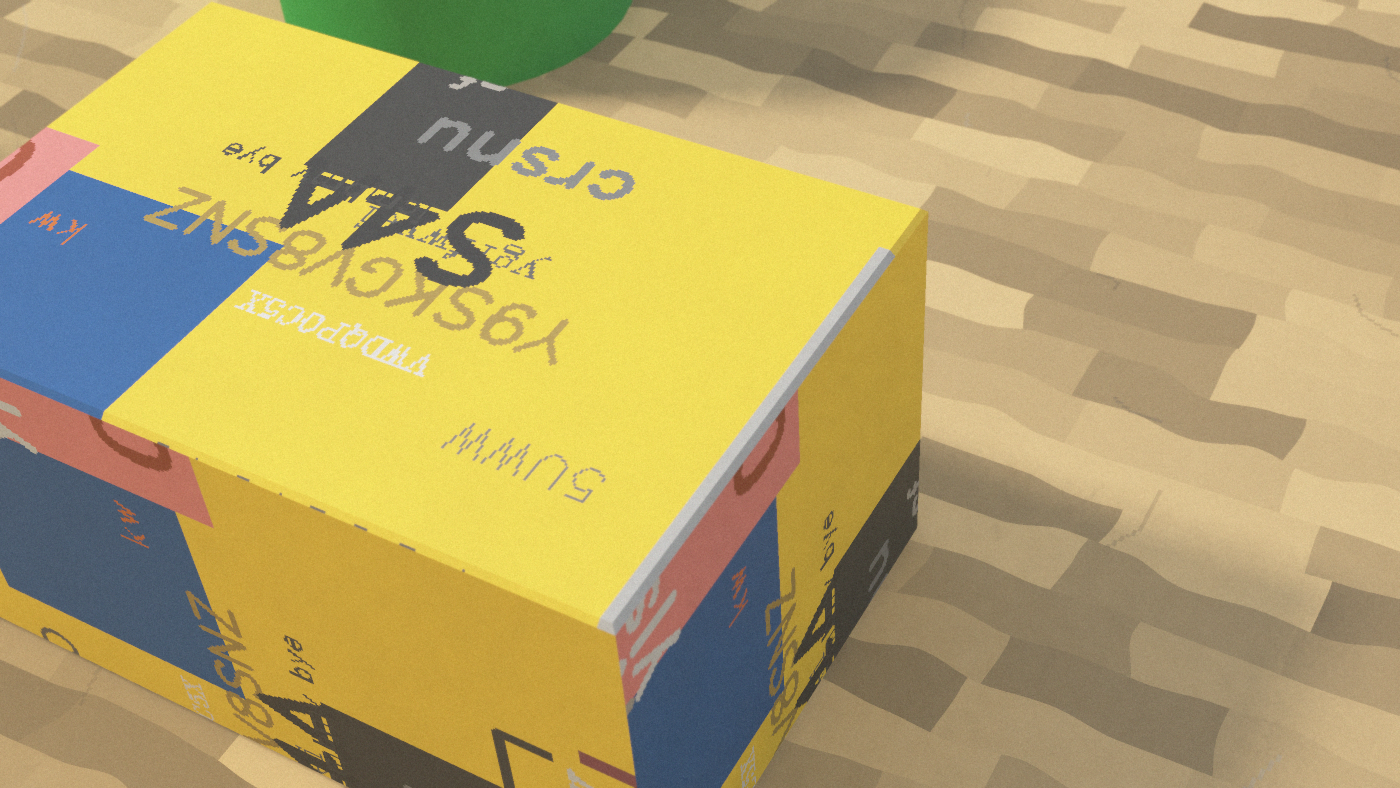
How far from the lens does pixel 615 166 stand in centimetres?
25.7

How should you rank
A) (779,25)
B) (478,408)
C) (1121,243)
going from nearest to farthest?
(478,408) < (1121,243) < (779,25)

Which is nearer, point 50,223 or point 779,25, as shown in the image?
point 50,223

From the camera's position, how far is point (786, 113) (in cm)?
37.4

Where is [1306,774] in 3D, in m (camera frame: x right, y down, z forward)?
(0.084, 0.052, 0.255)

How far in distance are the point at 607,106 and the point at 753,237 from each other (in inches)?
5.63

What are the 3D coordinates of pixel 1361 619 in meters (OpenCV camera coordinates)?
(0.098, 0.033, 0.274)

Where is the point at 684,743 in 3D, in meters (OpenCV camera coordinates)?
(-0.002, 0.043, 0.228)

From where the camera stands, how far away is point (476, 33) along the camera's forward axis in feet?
1.235

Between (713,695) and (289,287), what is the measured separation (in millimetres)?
76

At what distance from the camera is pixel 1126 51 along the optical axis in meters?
0.383

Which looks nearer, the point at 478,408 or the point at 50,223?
the point at 478,408

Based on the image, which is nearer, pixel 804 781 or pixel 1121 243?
pixel 804 781

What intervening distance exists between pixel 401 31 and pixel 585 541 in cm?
19.6

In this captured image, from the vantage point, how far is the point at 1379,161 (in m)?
0.352

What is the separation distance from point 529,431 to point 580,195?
0.045m

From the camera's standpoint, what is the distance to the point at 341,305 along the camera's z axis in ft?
0.784

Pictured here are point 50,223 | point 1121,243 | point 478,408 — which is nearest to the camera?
point 478,408

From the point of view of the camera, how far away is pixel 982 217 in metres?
0.347

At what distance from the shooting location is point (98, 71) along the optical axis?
400 mm

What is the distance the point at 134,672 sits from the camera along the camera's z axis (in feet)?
0.902
